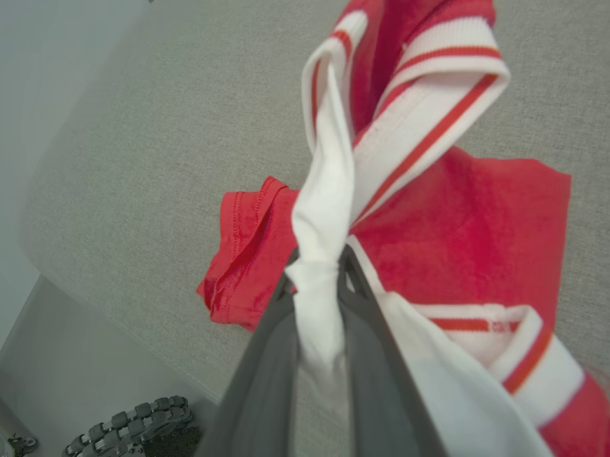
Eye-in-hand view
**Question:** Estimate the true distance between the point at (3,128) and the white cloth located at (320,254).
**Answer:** That's roughly 86.7 cm.

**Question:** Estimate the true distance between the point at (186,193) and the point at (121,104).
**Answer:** That's roughly 20.9 cm.

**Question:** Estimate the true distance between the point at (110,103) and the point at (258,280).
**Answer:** That's roughly 37.2 cm.

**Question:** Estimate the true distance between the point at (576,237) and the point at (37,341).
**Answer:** That's roughly 104.4 cm.

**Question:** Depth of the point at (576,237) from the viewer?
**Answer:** It's roughly 18.5 cm from the lens.

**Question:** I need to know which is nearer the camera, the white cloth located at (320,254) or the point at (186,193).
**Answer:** The white cloth located at (320,254).

